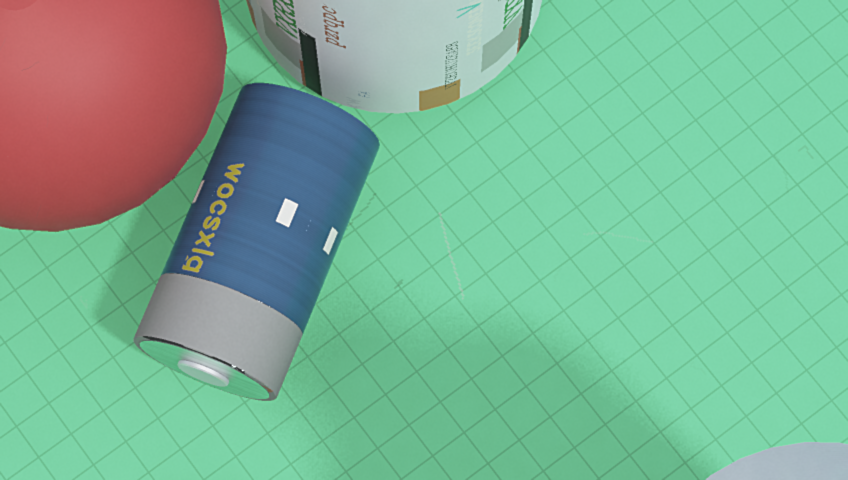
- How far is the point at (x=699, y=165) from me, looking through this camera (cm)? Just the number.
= 53.6
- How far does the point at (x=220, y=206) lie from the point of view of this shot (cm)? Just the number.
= 50.1
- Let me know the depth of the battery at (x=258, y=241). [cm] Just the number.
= 49.7
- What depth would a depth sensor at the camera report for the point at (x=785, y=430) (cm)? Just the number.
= 51.9
